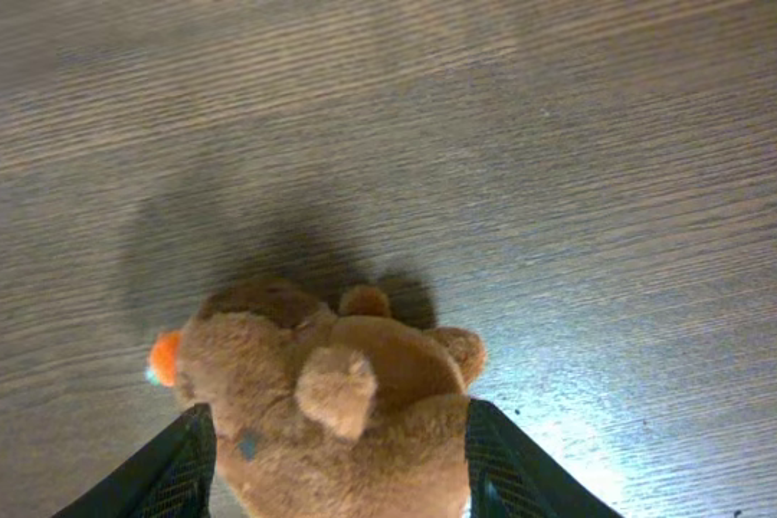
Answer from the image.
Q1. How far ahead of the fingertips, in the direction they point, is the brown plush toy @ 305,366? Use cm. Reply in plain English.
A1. Along where the gripper points, the separation between its tips and the brown plush toy @ 305,366 is 3.9 cm.

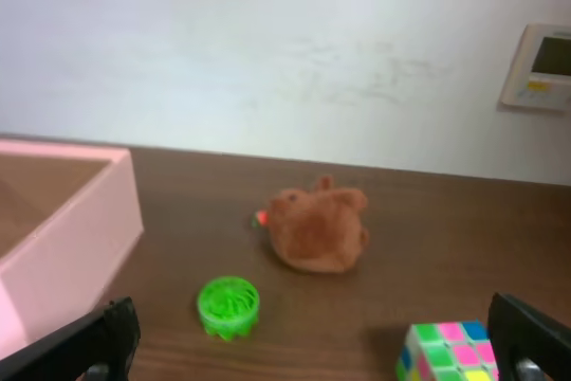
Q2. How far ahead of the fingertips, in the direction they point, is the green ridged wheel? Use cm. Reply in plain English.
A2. Along where the gripper points, the separation between its tips and the green ridged wheel is 15.5 cm.

